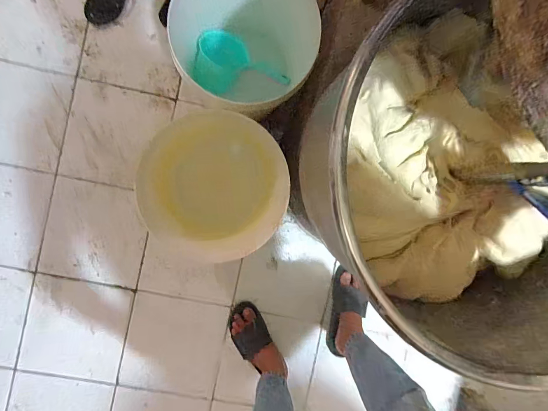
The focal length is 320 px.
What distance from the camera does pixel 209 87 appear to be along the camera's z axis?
0.894m

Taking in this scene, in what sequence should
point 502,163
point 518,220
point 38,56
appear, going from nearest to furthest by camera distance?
1. point 502,163
2. point 518,220
3. point 38,56

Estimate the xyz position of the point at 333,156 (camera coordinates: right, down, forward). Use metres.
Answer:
(0.063, -0.053, 0.347)

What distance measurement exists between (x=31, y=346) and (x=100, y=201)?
0.472m

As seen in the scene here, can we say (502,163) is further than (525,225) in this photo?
No

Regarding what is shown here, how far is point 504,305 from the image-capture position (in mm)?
578

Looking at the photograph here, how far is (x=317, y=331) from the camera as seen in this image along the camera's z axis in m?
1.094

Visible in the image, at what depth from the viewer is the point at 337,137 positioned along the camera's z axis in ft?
1.125

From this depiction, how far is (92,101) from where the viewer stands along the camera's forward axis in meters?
0.891

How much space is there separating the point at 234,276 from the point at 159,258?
23.7 cm

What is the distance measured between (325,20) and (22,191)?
1.002 m

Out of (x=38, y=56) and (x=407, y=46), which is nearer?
(x=407, y=46)

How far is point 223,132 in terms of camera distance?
0.984 metres

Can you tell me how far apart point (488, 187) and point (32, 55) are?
1.128 meters

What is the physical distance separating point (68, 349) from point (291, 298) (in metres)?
0.708

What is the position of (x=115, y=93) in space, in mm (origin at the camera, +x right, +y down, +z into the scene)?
(-465, -329, 902)

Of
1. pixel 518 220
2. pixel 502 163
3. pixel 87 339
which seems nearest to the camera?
pixel 502 163

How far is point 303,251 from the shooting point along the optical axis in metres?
1.054

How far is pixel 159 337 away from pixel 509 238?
922 mm

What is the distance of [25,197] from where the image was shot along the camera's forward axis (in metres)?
0.903

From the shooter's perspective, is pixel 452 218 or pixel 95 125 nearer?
pixel 452 218

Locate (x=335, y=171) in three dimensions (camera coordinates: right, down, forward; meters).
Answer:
(0.065, -0.037, 0.348)

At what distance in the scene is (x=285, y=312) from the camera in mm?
1078
